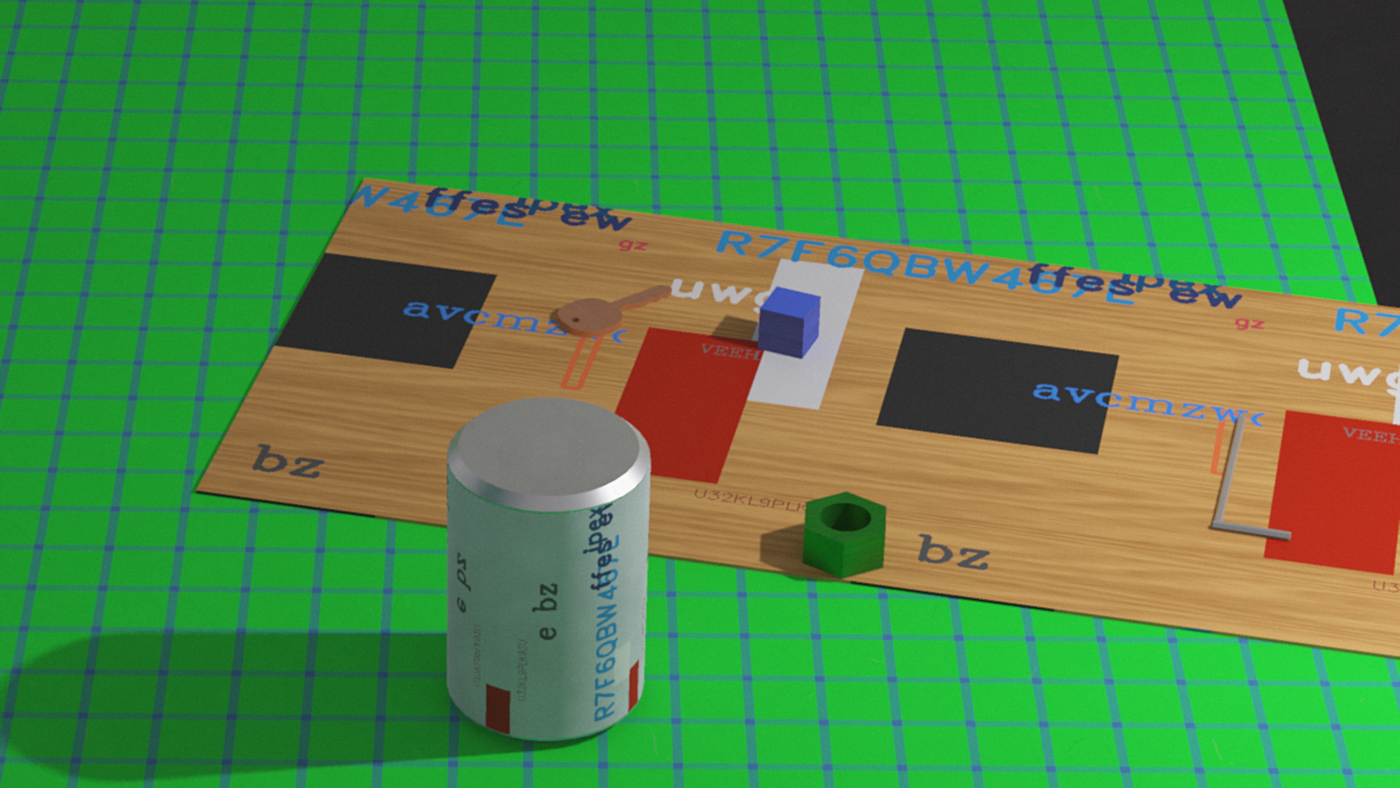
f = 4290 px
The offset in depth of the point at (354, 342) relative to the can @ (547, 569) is 0.28 m.
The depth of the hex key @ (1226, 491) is 1.74 m.
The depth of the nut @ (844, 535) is 1.68 m.
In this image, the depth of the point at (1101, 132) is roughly 2.01 m.
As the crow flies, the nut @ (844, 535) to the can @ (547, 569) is 0.18 m.
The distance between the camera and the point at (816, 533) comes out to 1.68 m.
